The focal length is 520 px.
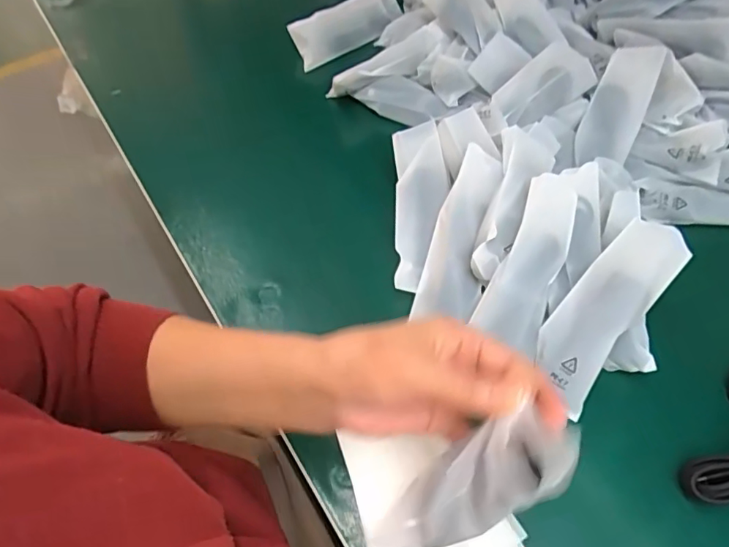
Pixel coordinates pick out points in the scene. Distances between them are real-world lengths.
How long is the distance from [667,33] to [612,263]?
31.1 cm

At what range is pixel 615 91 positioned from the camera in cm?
48.6

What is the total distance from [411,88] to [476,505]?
1.428 ft

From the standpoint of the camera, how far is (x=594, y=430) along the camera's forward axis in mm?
388

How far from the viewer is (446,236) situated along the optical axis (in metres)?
0.439

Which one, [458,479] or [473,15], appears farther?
[473,15]

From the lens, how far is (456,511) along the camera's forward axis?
0.953 ft

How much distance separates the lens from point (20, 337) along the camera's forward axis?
0.981 feet

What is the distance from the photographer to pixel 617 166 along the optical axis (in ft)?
1.591

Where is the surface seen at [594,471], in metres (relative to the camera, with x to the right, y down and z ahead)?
(0.170, 0.146, 0.374)

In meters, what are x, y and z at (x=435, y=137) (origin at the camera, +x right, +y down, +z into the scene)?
(0.063, -0.119, 0.462)

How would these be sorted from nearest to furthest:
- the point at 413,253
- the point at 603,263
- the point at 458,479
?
the point at 458,479 < the point at 603,263 < the point at 413,253

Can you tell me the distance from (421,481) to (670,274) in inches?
9.21

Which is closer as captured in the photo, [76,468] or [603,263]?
[76,468]

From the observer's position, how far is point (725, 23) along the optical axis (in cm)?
51.9

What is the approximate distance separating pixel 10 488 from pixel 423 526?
0.215 meters

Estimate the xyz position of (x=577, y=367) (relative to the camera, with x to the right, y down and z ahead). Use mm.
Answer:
(156, 69, 375)

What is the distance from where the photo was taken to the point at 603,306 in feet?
1.246

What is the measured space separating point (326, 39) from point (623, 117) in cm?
34.5

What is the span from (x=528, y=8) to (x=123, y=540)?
1.964ft

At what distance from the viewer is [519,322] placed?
39.9 cm

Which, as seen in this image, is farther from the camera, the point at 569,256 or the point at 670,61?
the point at 670,61

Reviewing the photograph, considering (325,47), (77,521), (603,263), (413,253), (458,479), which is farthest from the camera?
(325,47)
